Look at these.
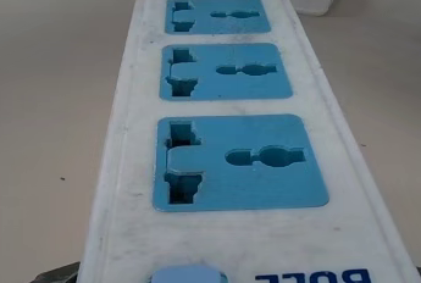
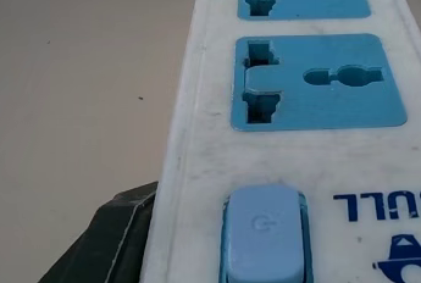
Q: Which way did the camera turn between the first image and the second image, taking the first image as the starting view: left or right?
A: left
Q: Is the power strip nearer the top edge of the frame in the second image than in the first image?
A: yes
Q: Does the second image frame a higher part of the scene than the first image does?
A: no
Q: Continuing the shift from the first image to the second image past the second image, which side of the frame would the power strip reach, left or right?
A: right
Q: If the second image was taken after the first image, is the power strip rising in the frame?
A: yes
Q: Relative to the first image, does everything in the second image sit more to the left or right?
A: right
